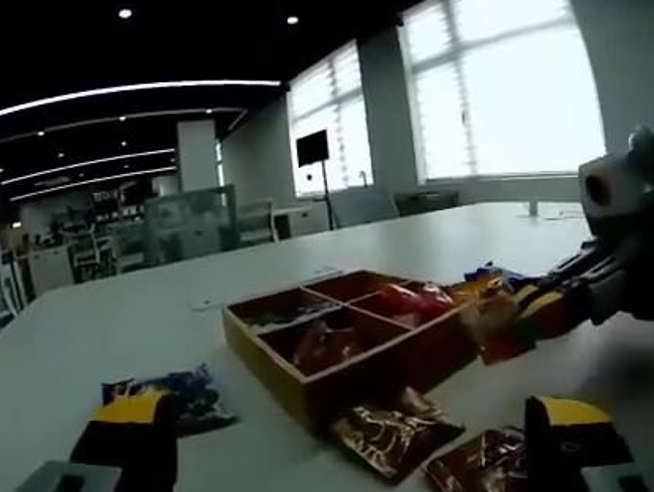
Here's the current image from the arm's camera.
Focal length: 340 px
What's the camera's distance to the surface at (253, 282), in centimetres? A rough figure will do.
65 centimetres

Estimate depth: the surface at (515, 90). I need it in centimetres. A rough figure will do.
205 centimetres

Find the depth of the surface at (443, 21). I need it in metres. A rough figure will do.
2.38 metres

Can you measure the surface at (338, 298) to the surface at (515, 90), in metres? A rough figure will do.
2.50 metres

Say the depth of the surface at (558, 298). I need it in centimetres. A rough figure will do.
17 centimetres

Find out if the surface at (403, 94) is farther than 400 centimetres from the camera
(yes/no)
No

